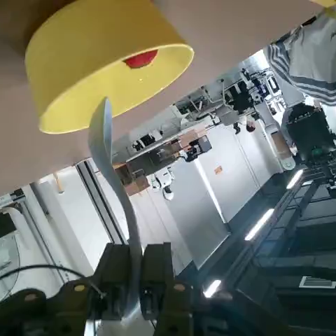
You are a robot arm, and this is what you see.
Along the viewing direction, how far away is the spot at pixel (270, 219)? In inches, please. The depth is 231.4 in.
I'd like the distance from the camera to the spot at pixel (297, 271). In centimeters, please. The depth is 439.9 cm.
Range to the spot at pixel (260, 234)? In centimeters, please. The depth is 554.9 cm.
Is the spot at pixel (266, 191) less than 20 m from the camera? yep
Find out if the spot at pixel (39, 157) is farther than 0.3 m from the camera yep
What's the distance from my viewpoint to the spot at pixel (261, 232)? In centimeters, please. Maybe 558.0 cm.
